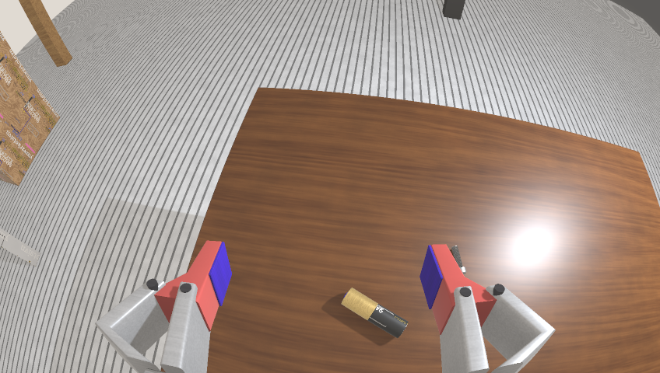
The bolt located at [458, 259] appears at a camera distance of 0.329 m.
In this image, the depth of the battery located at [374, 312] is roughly 0.291 m.
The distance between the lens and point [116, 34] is 1.910 m.
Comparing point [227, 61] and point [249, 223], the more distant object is point [227, 61].
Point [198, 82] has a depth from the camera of 1.447 m.
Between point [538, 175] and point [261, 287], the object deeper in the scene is point [538, 175].
